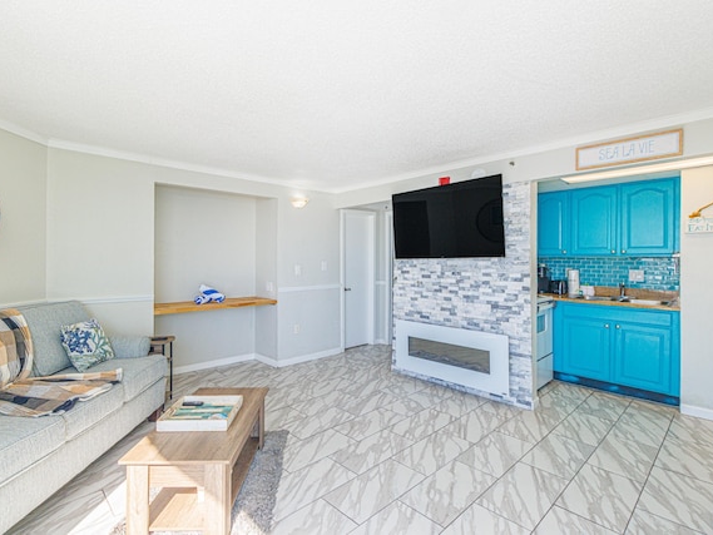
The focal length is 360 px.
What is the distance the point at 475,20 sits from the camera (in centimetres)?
150

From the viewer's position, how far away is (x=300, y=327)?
4660mm

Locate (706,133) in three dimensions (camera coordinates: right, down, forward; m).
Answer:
(2.25, -0.87, 2.38)

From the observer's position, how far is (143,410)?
2.65m

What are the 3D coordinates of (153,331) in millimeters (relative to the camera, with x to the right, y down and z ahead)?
(-2008, 632, 3513)

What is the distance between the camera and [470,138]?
2.91 metres

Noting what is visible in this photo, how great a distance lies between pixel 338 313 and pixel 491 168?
277 cm

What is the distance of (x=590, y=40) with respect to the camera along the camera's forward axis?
1633 mm

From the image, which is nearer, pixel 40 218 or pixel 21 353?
pixel 21 353

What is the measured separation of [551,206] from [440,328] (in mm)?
1995

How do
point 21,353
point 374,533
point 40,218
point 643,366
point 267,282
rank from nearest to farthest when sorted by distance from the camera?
point 374,533 < point 21,353 < point 40,218 < point 643,366 < point 267,282

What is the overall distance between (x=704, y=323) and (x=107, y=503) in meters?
4.46

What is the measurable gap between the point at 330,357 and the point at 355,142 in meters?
2.96

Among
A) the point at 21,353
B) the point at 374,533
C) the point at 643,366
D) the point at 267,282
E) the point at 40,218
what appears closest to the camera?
the point at 374,533

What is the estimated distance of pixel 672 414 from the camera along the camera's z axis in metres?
3.11

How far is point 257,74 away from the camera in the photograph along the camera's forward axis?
75.0 inches

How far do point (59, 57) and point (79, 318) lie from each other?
79.5 inches

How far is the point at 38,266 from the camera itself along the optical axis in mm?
2868

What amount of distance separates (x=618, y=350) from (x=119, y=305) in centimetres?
475

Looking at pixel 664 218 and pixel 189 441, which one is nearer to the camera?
pixel 189 441

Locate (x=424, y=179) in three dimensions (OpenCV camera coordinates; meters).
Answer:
(0.73, -0.95, 3.90)

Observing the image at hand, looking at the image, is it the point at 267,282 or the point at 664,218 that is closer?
the point at 664,218

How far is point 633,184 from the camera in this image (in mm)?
3637
